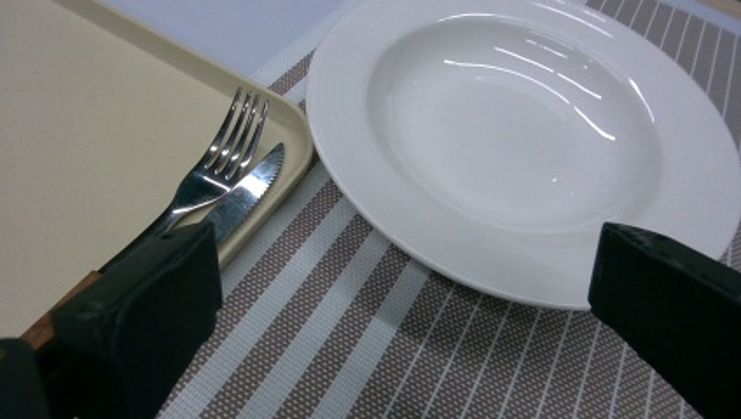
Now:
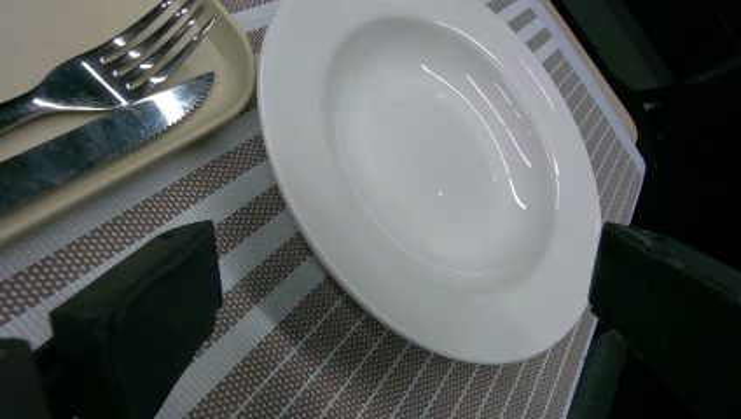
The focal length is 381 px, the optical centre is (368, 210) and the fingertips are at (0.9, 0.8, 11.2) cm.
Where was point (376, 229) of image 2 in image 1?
[457, 215]
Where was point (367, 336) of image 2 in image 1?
[489, 318]
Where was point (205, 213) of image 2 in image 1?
[309, 253]
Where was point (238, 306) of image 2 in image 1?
[359, 320]
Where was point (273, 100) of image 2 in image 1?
[326, 139]
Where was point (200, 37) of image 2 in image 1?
[262, 119]
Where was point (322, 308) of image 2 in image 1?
[435, 303]
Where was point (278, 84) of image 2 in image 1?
[326, 125]
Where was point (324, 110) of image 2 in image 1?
[372, 133]
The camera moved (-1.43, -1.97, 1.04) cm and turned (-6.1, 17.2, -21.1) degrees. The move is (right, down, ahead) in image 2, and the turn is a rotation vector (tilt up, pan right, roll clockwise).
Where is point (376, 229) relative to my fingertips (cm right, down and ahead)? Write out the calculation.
Same point in image 1: (457, 215)
Lens distortion: small
Corrected for the turn = (457, 215) rotated by (6.1, -17.2, 21.1) degrees = (343, 186)
Disparity in y = 186 - 229 = -43 px
Pixels from centre = 186 - 210 = -24 px
Depth = (focal length · move down - pixels from centre · move ahead) / disparity = (381 · (-1.97) - (-24) · 1.04) / (-43) = (-750.57 - (-24.96)) / (-43) = -725.61 / (-43) = 16.9 cm
Right of the camera = (x - centre x) · depth / focal length = (376 - 368) · 16.9 / 381 = 0.4 cm
Down from the camera = (y - centre y) · depth / focal length = (229 - 210) · 16.9 / 381 = 0.8 cm
Offset = (right, down, depth) - fingertips = (0.4, 0.8, 16.9) - (0.9, 0.8, 11.2) = (-0.5, 0.0, 5.7) cm
Would the fingertips close on that exact spot? no
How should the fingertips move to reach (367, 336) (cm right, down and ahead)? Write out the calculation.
Same point in image 1: (489, 318)
Lens distortion: small
Corrected for the turn = (489, 318) rotated by (6.1, -17.2, 21.1) degrees = (335, 287)
Disparity in y = 287 - 336 = -49 px
Pixels from centre = 287 - 210 = 77 px
Depth = (focal length · move down - pixels from centre · move ahead) / disparity = (381 · (-1.97) - 77 · 1.04) / (-49) = (-750.57 - 80.08) / (-49) = -830.65 / (-49) = 17.0 cm
Right of the camera = (x - centre x) · depth / focal length = (367 - 368) · 17.0 / 381 = 0.0 cm
Down from the camera = (y - centre y) · depth / focal length = (336 - 210) · 17.0 / 381 = 5.6 cm
Offset = (right, down, depth) - fingertips = (0.0, 5.6, 17.0) - (0.9, 0.8, 11.2) = (-0.9, 4.8, 5.8) cm
Would the fingertips close on that exact spot? no
